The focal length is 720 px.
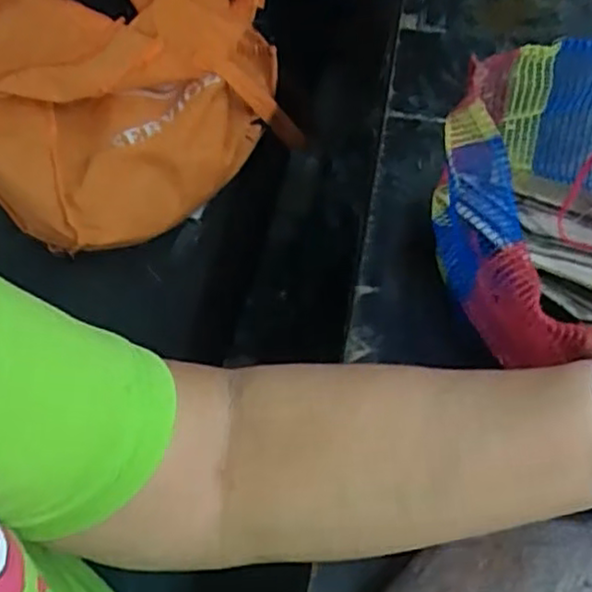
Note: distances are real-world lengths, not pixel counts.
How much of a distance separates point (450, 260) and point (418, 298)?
0.103 ft

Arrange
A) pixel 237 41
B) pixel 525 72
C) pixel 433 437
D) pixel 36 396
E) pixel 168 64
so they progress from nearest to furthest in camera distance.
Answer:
1. pixel 36 396
2. pixel 433 437
3. pixel 525 72
4. pixel 168 64
5. pixel 237 41

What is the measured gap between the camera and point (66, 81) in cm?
70.2

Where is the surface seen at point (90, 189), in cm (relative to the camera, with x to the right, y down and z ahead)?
(-18.1, -9.4, 62.7)

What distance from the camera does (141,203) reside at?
2.113 ft

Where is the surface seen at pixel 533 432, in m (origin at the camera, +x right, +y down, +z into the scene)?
(0.093, 0.053, 0.284)

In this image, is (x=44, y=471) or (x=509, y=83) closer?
(x=44, y=471)

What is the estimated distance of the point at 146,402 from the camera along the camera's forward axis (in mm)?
276

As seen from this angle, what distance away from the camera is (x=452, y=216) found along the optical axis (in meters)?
0.384

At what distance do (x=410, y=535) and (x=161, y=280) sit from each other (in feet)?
1.386

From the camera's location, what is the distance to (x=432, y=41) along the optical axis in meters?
0.504

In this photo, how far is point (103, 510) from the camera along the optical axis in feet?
0.906

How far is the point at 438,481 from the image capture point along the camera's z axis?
0.963ft

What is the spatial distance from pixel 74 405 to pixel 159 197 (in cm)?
41.9

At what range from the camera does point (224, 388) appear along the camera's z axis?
32.7cm

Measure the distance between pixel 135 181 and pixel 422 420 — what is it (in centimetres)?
42.8

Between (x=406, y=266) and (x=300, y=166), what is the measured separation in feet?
2.666

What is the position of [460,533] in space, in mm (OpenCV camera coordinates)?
(70, 100, 310)

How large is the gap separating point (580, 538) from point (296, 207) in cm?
98.0

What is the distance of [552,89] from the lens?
1.123 ft

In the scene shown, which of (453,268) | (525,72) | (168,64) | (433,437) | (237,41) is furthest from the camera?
(237,41)

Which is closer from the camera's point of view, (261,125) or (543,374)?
(543,374)

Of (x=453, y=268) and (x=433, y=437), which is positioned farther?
(x=453, y=268)
